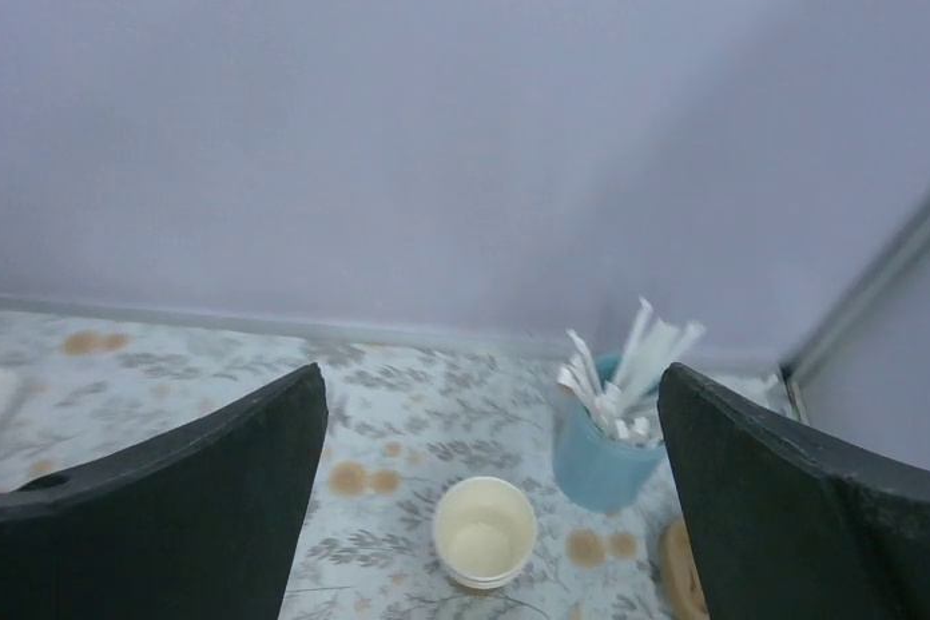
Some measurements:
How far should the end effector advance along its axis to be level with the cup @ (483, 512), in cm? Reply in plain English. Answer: 10.0 cm forward.
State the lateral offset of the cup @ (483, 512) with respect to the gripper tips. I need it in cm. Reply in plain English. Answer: Probably 0.9 cm to the left.
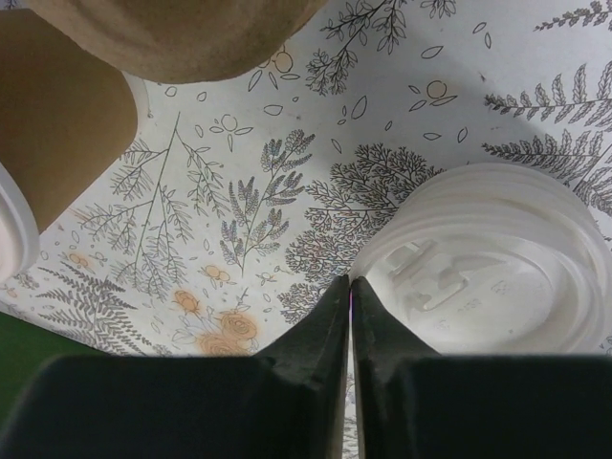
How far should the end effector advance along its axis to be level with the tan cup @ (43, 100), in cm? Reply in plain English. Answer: 4.0 cm forward.
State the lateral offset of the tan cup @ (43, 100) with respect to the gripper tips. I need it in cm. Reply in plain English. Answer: Probably 10.3 cm to the left.
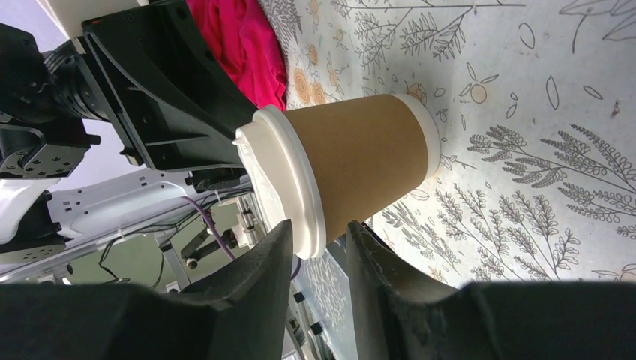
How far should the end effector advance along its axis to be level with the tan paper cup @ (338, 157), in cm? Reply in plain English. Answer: 3.3 cm forward.
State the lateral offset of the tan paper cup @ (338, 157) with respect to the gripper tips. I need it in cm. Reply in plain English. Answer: Probably 1.0 cm to the right.
